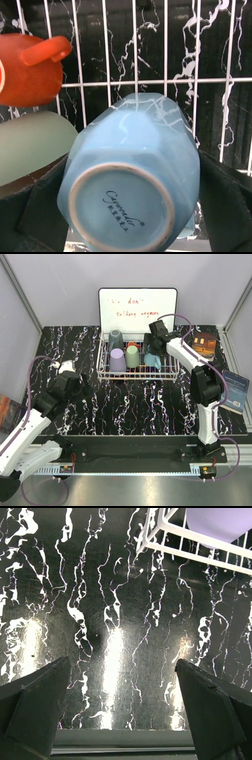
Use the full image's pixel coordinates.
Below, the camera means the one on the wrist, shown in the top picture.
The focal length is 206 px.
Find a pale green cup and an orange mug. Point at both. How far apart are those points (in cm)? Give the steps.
Pale green cup: at (16, 150), depth: about 13.9 cm
Orange mug: at (13, 71), depth: about 14.5 cm
Difference across the image: about 5.6 cm
Depth difference = 14.5 - 13.9 = 0.6 cm
Distance = sqrt(difference across the image^2 + depth difference^2) = sqrt(5.6^2 + 0.6^2) = 5.6 cm
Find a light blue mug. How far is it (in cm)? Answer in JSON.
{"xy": [131, 178], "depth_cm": 8.1}
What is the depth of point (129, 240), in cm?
9.2
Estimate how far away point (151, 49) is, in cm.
21.8
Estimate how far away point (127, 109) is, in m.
0.120
